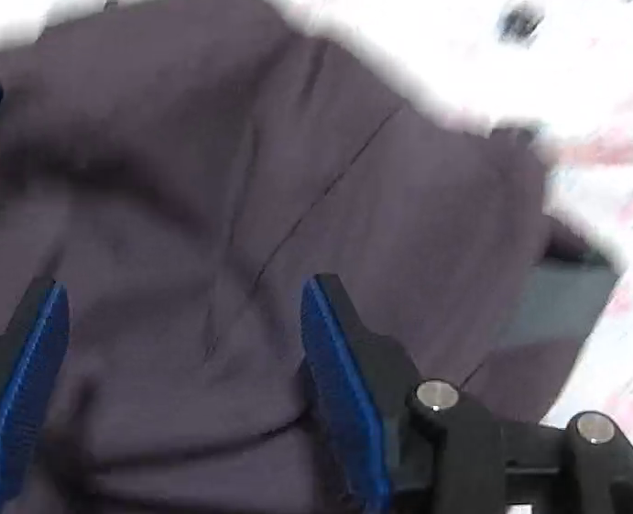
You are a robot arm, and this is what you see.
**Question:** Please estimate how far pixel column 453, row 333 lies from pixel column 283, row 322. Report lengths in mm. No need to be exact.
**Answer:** Around 49 millimetres.

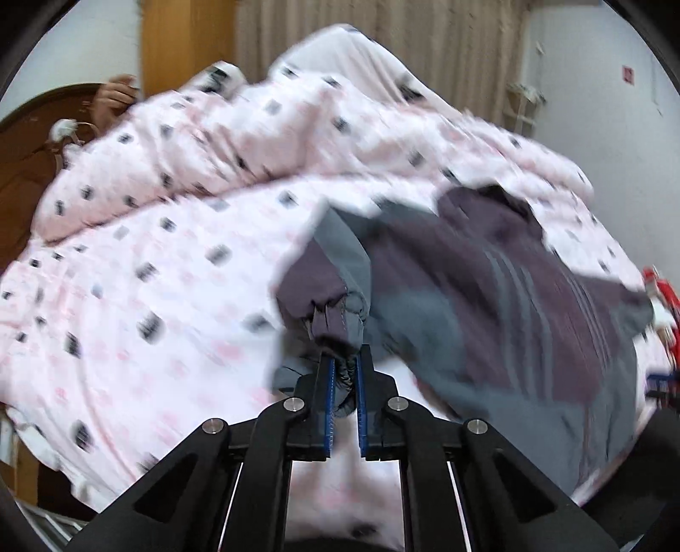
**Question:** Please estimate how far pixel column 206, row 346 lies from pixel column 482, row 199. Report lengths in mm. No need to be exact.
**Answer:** Around 460 millimetres.

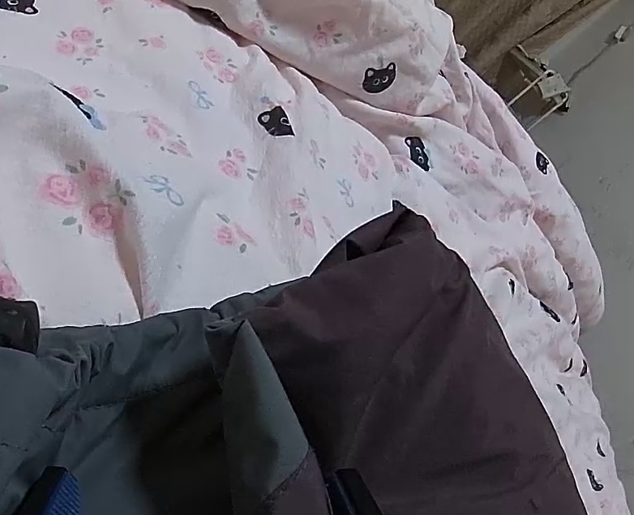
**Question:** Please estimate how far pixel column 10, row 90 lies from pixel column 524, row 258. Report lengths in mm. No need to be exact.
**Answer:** Around 486 millimetres.

